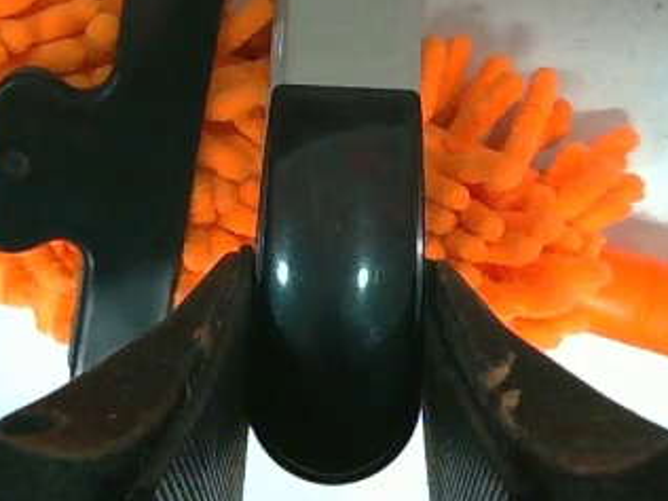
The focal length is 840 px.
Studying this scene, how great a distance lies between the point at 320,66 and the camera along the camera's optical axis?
0.462ft

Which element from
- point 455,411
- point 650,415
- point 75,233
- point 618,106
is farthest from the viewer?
point 650,415

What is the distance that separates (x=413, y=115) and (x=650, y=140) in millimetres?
106

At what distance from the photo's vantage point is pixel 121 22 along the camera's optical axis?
0.169 meters

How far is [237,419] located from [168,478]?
1.70 inches

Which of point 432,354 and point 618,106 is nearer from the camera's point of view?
point 432,354

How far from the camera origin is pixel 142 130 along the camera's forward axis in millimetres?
175

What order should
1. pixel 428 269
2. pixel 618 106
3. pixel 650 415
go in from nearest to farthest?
pixel 428 269 → pixel 618 106 → pixel 650 415

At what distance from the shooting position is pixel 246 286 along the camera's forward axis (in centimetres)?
13.1

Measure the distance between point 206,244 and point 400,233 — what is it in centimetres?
6.8

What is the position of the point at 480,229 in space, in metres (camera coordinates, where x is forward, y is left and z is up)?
(0.186, -0.033, 0.005)

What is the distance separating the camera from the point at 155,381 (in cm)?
9.0

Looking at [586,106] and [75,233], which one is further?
[586,106]

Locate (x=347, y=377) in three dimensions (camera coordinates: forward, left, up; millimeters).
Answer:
(131, -2, -19)

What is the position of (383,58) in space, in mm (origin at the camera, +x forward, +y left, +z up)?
(141, -9, 33)

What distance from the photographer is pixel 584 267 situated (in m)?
0.192

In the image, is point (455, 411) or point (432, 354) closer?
point (455, 411)

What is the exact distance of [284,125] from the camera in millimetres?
137

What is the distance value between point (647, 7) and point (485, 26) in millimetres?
42

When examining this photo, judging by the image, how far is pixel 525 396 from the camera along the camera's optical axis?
87 mm

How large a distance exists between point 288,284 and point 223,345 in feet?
0.097

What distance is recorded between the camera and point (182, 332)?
106 mm

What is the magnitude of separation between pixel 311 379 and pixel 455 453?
0.129 feet
